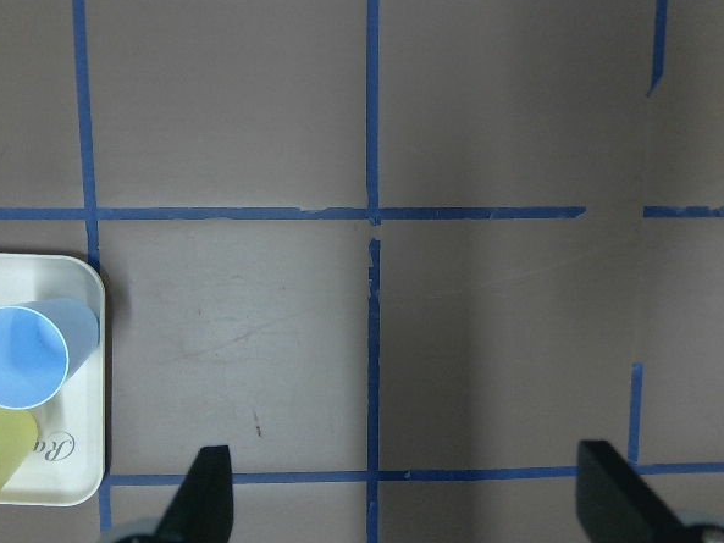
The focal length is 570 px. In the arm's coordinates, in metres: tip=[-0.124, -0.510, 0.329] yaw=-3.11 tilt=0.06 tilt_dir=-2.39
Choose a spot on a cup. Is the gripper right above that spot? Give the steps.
Cup: at (25, 348)
Where the gripper would land: (357, 290)
Gap right in the image: about -0.274 m
Gap up in the image: about -0.037 m
Image right, in the arm's axes = (cos(yaw), sin(yaw)) = (cos(-3.11), sin(-3.11)) = (-1.000, -0.032)
Image up, in the arm's axes = (-sin(yaw), cos(yaw)) = (0.032, -1.000)
Move = gap right * image right + gap up * image up = -0.274 * (-1.000, -0.032) + (-0.037) * (0.032, -1.000) = (0.273, 0.046) m
New position = tip + move = (-0.124, -0.510) + (0.273, 0.046) = (0.149, -0.464) m
Distance to move = sqrt(0.273^2 + 0.046^2) = 0.277 m
Lined up (within 0.02 m)? 0.277 >= 0.02, so no
